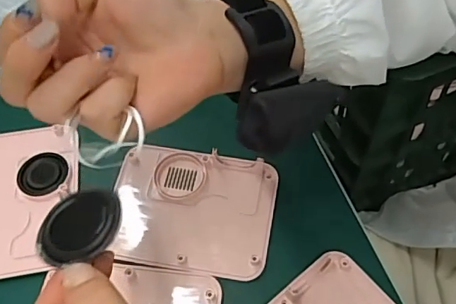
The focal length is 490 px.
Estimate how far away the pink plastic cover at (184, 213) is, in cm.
37.9
